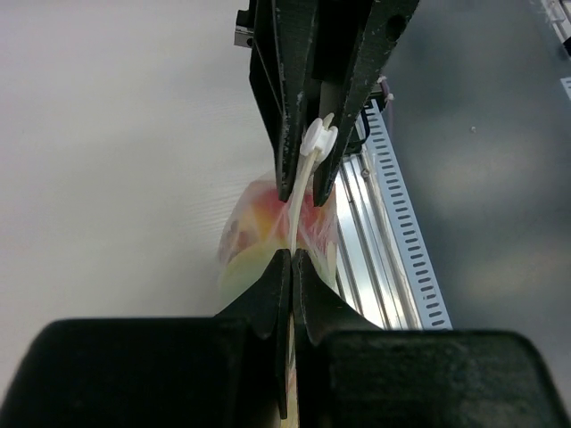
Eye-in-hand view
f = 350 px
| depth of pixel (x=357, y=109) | 15.0 centimeters |
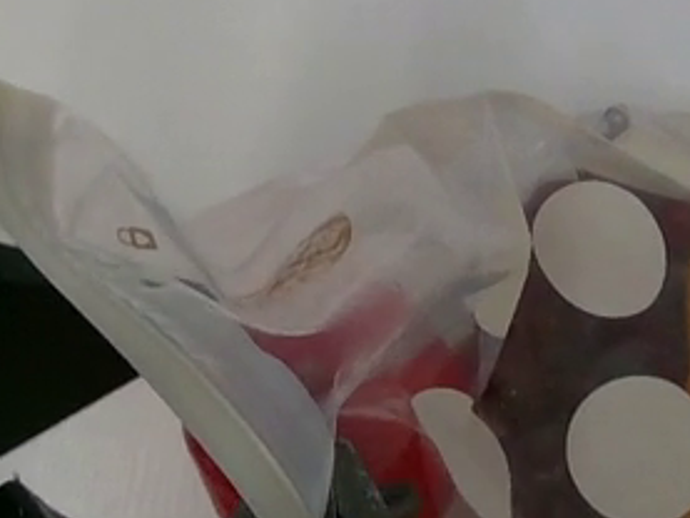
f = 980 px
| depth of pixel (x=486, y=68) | 32.7 centimeters |
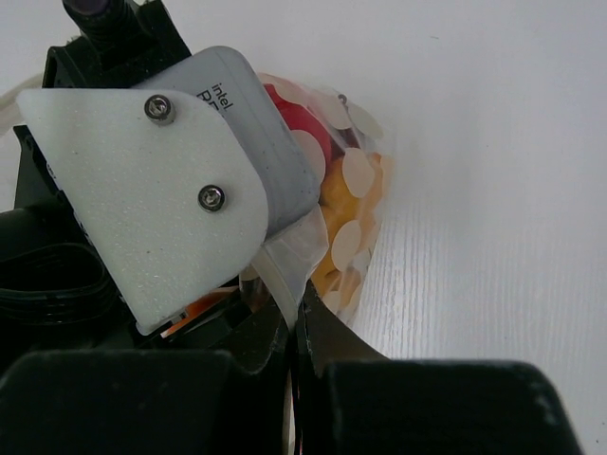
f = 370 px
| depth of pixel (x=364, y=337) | 28.7 centimeters |
